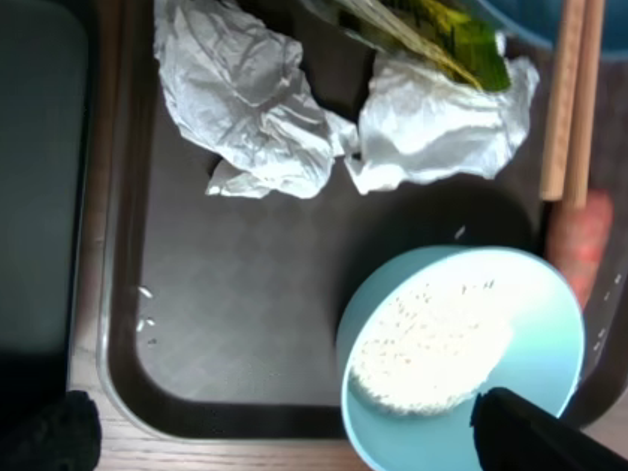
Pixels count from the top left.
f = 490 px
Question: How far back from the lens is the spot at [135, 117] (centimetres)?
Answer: 19.8 cm.

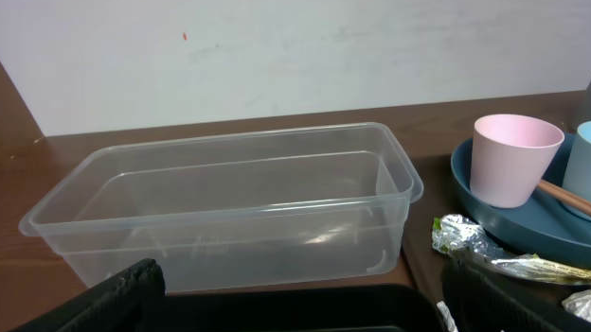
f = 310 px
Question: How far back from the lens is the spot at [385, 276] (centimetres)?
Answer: 27.8 cm.

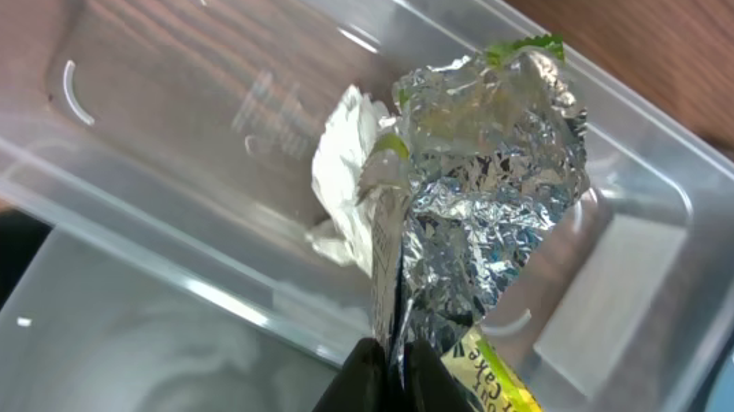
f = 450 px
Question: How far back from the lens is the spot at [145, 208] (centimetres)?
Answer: 23.5 cm.

